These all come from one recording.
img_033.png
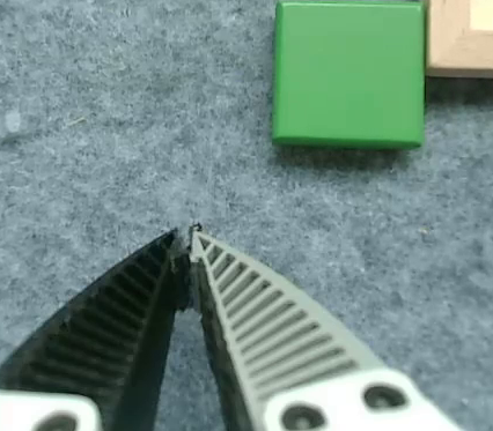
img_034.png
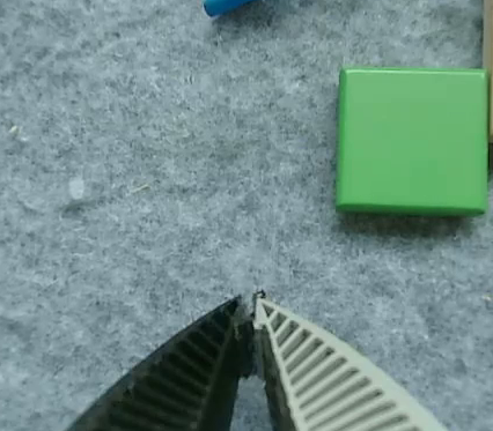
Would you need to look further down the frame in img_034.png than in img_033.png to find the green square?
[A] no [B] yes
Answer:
B
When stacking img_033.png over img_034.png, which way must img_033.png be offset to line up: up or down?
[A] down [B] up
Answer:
A
